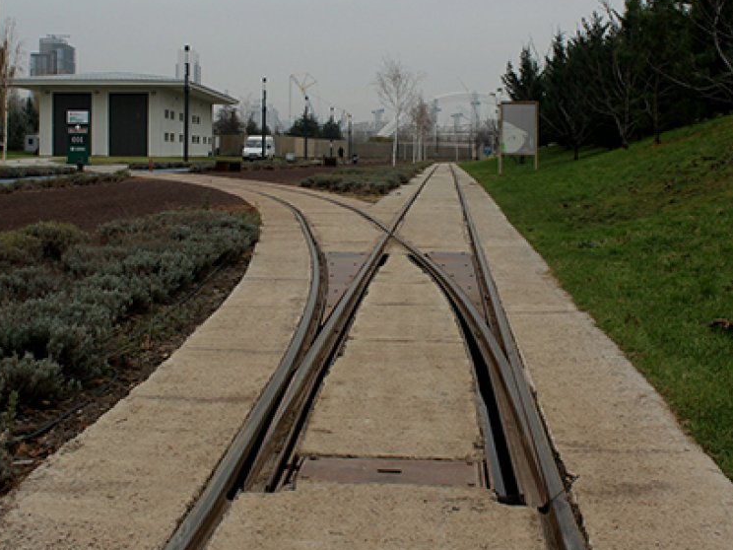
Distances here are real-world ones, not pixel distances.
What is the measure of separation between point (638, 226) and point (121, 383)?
31.1 ft

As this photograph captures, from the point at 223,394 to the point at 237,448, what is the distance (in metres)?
1.22

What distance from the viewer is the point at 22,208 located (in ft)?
57.4

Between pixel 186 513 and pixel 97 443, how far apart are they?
116cm

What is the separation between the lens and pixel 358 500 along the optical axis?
431cm

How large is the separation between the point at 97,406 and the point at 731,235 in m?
7.88

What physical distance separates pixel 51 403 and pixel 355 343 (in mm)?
2568

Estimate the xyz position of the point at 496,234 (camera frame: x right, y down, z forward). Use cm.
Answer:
(217, -68, 1571)

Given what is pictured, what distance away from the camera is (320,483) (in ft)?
14.9

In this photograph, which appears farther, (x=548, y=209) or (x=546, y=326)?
(x=548, y=209)

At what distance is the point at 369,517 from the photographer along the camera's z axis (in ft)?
13.5

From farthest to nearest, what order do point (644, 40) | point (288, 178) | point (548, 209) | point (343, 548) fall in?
point (288, 178), point (644, 40), point (548, 209), point (343, 548)

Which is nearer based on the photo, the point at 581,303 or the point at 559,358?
the point at 559,358

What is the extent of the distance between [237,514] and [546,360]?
11.4 feet

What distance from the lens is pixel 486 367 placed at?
691 cm

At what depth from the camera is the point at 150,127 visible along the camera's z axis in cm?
6328

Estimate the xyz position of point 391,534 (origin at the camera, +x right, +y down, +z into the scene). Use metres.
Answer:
(0.11, 1.09, 3.93)

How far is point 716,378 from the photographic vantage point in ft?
20.5

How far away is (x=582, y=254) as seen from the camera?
1251 cm

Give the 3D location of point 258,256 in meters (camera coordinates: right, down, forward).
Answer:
(-1.43, -0.24, 12.35)

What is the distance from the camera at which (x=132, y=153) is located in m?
64.6

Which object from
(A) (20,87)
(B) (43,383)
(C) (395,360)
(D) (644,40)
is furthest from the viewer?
(A) (20,87)

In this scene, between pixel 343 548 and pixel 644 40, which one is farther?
pixel 644 40
